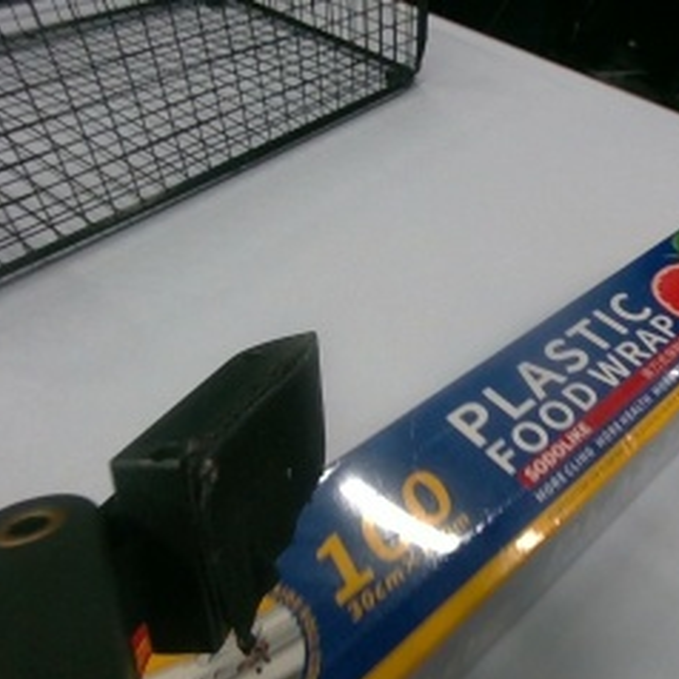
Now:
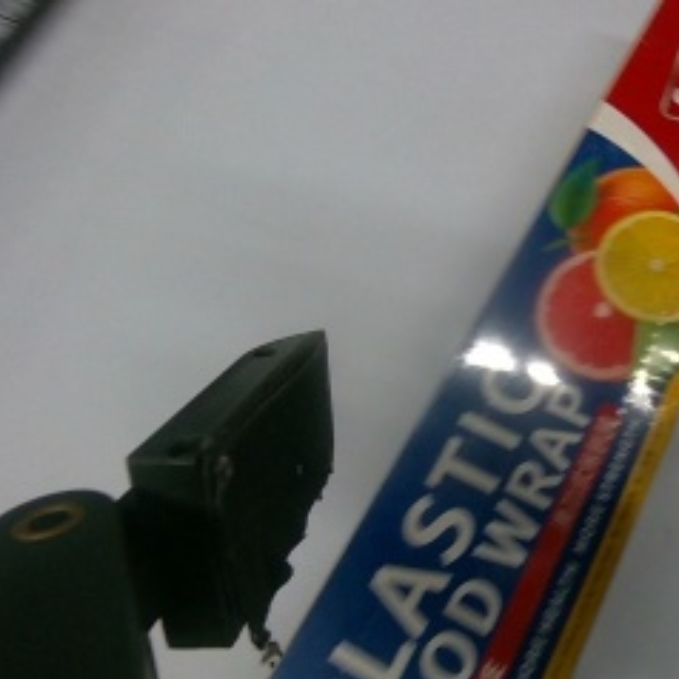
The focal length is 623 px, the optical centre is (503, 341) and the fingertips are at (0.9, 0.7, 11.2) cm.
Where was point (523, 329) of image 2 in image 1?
[641, 285]
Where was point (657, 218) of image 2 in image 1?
out of view
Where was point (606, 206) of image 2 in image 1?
out of view
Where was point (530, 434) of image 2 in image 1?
[636, 330]
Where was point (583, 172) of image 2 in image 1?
out of view
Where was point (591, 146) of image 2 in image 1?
out of view
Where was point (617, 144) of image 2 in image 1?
out of view
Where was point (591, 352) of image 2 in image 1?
out of view
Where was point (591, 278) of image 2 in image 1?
out of view
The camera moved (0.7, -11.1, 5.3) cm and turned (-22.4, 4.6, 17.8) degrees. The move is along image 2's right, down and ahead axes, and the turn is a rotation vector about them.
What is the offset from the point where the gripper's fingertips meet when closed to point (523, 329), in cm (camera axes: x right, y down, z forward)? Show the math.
Same point in image 1: (641, 285)
Lens distortion: small
With the camera's turn undone = (641, 285) rotated by (22.4, -4.6, -17.8) degrees = (537, -16)
Disparity in y = -16 - 329 = -345 px
Pixels from centre = -16 - 341 = -357 px
Depth = (focal length * move down - pixels from centre * move ahead) / disparity = (623 * (-11.1) - (-357) * 5.3) / (-345) = (-6915.3 - (-1892.1)) / (-345) = -5023.2 / (-345) = 14.6 cm
Right of the camera = (x - centre x) * depth / focal length = (523 - 503) * 14.6 / 623 = 0.5 cm
Down from the camera = (y - centre y) * depth / focal length = (329 - 341) * 14.6 / 623 = -0.3 cm
From the fingertips = (right, down, depth) - fingertips = (0.5, -0.3, 14.6) - (0.9, 0.7, 11.2) = (-0.4, -1.0, 3.4) cm
Would the fingertips close on that exact spot? no
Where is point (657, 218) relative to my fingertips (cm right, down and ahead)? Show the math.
Same point in image 1: out of view, so can't triangulate
Estimated depth ≈ 15.8 cm
Right of the camera = (x - centre x) * depth / focal length = (657 - 503) * 15.8 / 623 = 3.9 cm
Down from the camera = (y - centre y) * depth / focal length = (218 - 341) * 15.8 / 623 = -3.1 cm
From the fingertips = (right, down, depth) - fingertips = (3.9, -3.1, 15.8) - (0.9, 0.7, 11.2) = (3.0, -3.8, 4.6) cm
Would the fingertips close on that exact spot? no
